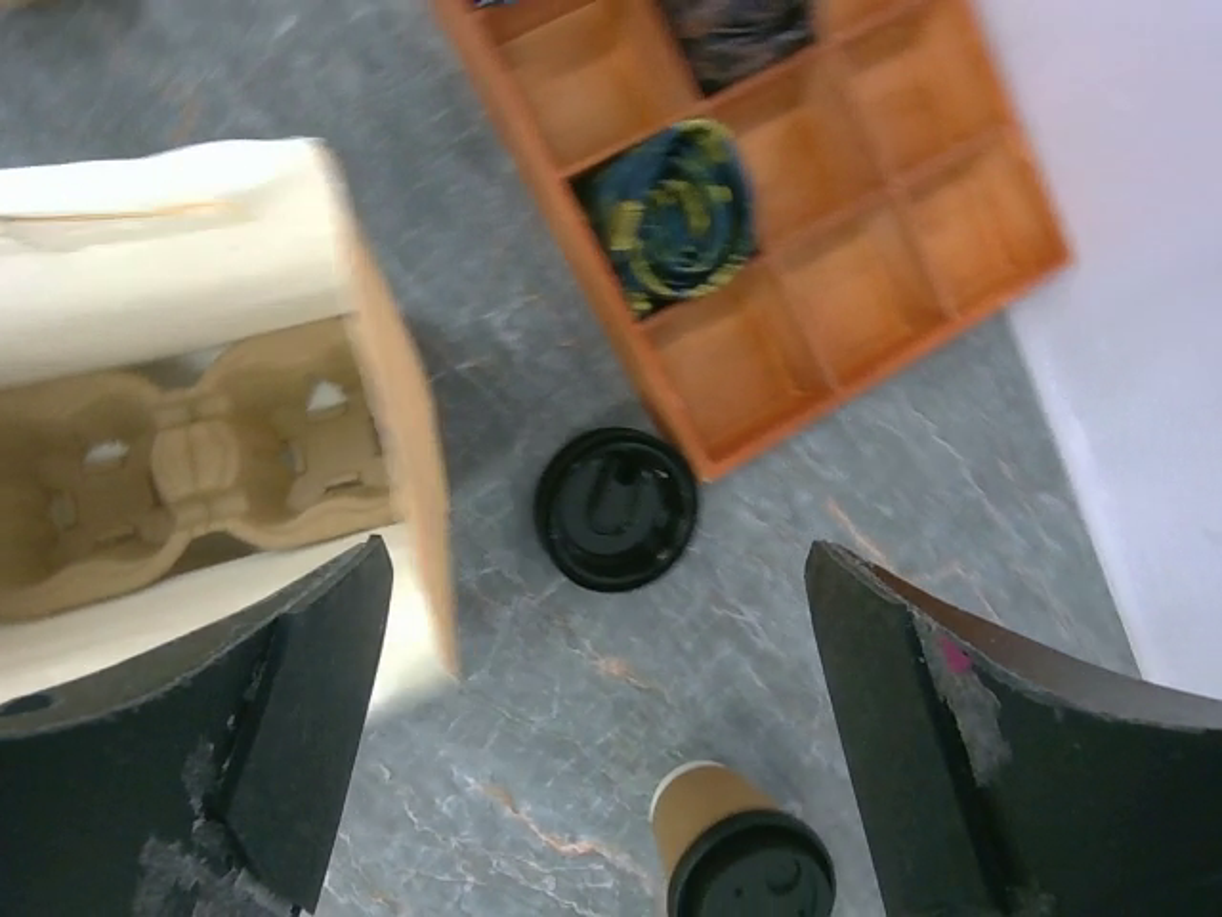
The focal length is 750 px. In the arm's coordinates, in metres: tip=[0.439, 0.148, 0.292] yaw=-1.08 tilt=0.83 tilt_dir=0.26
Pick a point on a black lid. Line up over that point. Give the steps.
Black lid: at (617, 491)
Where the gripper would land: (479, 467)
Gap right in the image ~ 0.073 m
Gap up in the image ~ -0.014 m
Image right, in the arm's axes = (cos(yaw), sin(yaw)) = (cos(-1.08), sin(-1.08)) = (0.471, -0.882)
Image up, in the arm's axes = (-sin(yaw), cos(yaw)) = (0.882, 0.471)
Move = gap right * image right + gap up * image up = 0.073 * (0.471, -0.882) + (-0.014) * (0.882, 0.471) = (0.022, -0.071) m
Goal = tip + move = (0.439, 0.148) + (0.022, -0.071) = (0.461, 0.077) m
Length of the move = sqrt(0.022**2 + (-0.071)**2) = 0.074 m
Lined up to begin with (within 0.02 m)? 0.074 >= 0.02, so no
